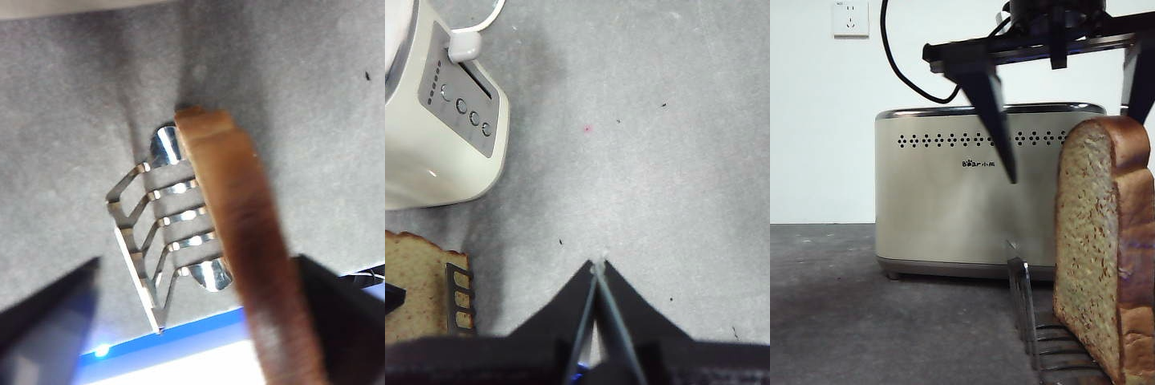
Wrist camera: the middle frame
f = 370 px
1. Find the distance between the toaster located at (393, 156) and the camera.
30.1 centimeters.
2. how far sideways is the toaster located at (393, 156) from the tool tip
Left: 17.0 centimeters.
